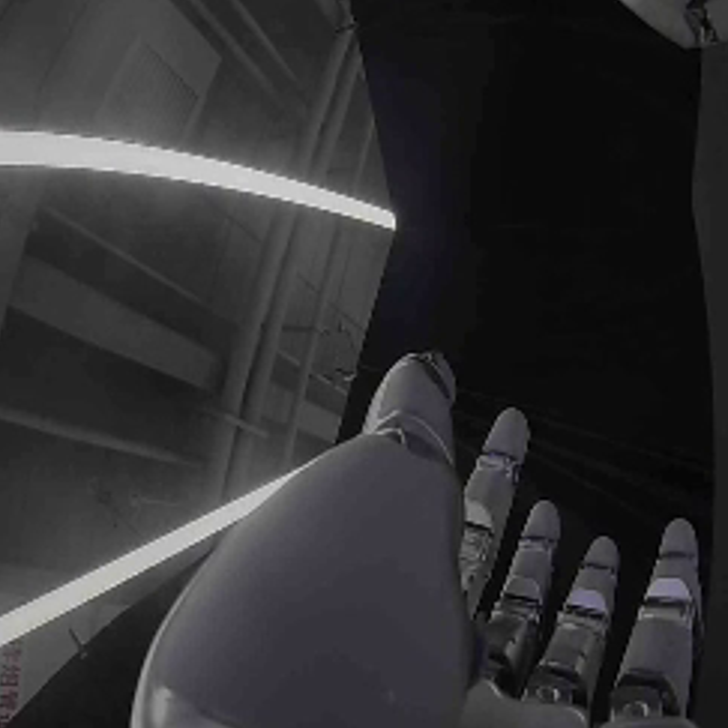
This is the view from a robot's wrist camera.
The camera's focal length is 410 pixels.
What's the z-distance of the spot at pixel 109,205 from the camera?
1.82 m

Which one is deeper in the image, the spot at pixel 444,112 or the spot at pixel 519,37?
the spot at pixel 444,112

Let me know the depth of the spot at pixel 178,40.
1.96 m

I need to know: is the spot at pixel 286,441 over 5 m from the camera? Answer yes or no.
no

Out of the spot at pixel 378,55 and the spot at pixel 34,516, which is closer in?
the spot at pixel 378,55

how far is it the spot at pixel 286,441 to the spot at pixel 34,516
1.53 m

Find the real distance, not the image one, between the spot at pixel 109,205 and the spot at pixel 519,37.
1.92 m

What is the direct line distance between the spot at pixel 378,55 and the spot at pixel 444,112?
0.30 m

